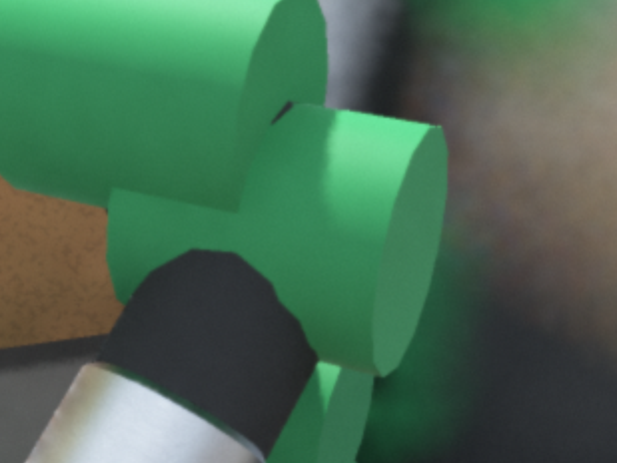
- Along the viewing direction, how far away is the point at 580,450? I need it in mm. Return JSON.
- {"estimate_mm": 553}
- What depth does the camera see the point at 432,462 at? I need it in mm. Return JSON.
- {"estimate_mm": 596}
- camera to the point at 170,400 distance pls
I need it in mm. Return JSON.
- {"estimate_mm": 337}
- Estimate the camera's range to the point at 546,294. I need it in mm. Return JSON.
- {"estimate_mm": 519}
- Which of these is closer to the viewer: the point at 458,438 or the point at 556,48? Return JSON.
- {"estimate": "point at 556,48"}
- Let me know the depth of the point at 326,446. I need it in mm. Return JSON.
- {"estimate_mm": 510}
